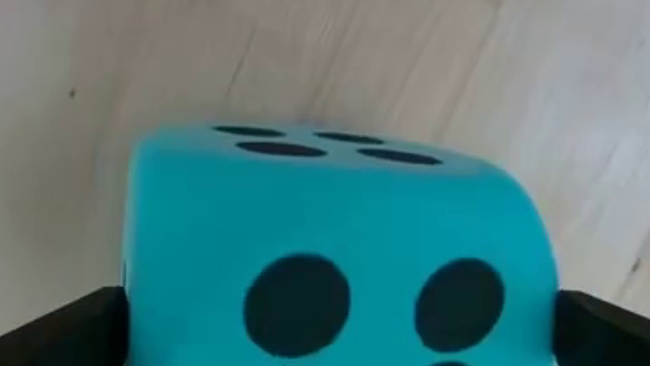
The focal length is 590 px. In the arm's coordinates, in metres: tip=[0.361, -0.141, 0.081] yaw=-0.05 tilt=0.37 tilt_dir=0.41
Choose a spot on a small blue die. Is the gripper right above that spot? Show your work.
Small blue die: at (341, 269)
Spot straight below the gripper: (334, 315)
Offset right in the image ~ -0.004 m
Offset up in the image ~ 0.012 m
Image right, in the arm's axes = (cos(yaw), sin(yaw)) = (cos(-0.05), sin(-0.05)) = (0.999, -0.050)
Image up, in the arm's axes = (-sin(yaw), cos(yaw)) = (0.050, 0.999)
Move = offset right * image right + offset up * image up = -0.004 * (0.999, -0.050) + 0.012 * (0.050, 0.999) = (-0.003, 0.012) m
Target = tip + move = (0.361, -0.141) + (-0.003, 0.012) = (0.358, -0.129) m
Length of the move = sqrt((-0.003)**2 + 0.012**2) = 0.012 m
Lined up (within 0.02 m)? 0.012 < 0.02, so yes
